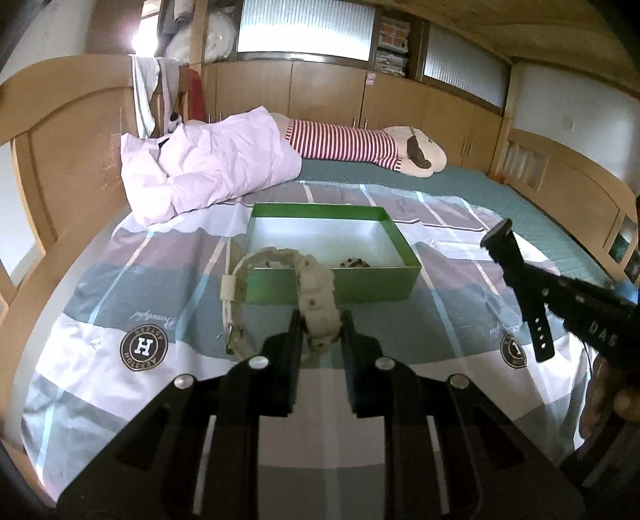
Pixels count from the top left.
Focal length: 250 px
Say which is nearer to the lens: the spot at pixel (303, 404) or the spot at pixel (217, 344).

spot at pixel (303, 404)

Depth to the spot at pixel (274, 184), please. Give it in m. Number only.

0.705

I want to know how far the spot at pixel (138, 334) is from the spot at pixel (458, 263). Give it in m. Number only.

0.629

Am I right that the spot at pixel (421, 322) is closer to the camera than the spot at pixel (304, 89), or not? True or false?

True

How far is the spot at pixel (138, 334) from me, looking through this camera, in m? Number only.

0.273

Work out how far the spot at pixel (458, 263) is from the camera's viewpoint. Give it in m. Number only.

0.497

